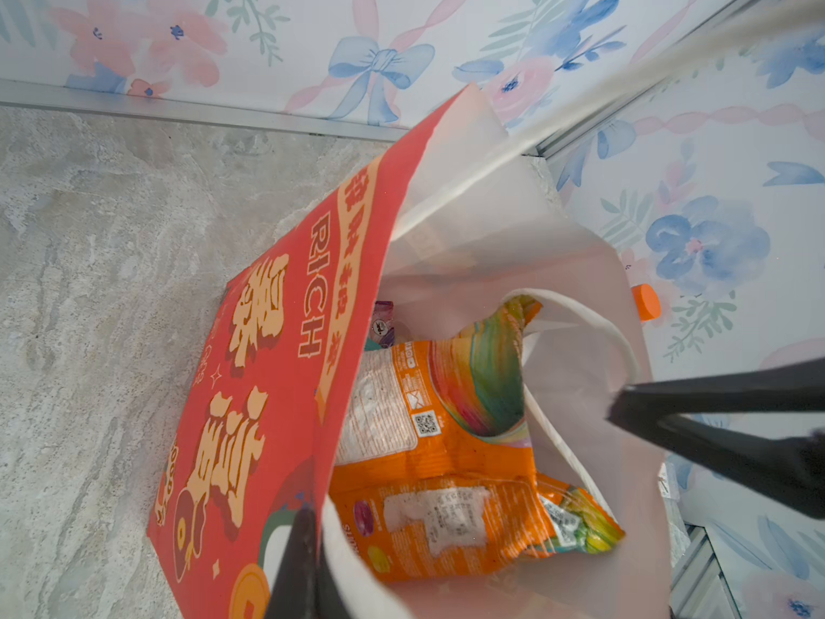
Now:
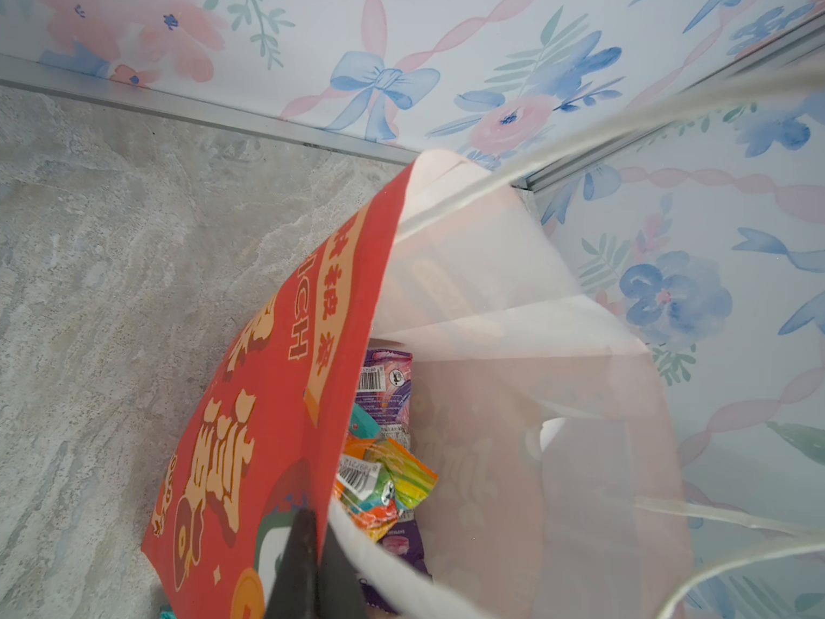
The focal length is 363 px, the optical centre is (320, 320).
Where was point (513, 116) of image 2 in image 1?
[514, 81]
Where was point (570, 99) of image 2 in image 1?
[571, 57]
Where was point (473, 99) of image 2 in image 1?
[471, 70]
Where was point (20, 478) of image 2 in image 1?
[78, 450]
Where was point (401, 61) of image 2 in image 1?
[395, 41]
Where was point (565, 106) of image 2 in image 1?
[567, 65]
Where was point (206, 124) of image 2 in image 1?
[216, 124]
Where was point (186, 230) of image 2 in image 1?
[206, 222]
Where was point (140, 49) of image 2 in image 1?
[151, 62]
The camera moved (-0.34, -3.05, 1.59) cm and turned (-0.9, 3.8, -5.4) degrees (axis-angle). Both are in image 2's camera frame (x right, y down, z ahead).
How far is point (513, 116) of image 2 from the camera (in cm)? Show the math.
Match in image 1: (514, 81)
Lens distortion: small, but non-square pixels can throw off triangulation
Depth by eye: about 55.3 cm
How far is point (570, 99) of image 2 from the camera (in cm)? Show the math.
Match in image 1: (571, 57)
Lens distortion: small, but non-square pixels can throw off triangulation
Depth by eye: about 54.4 cm
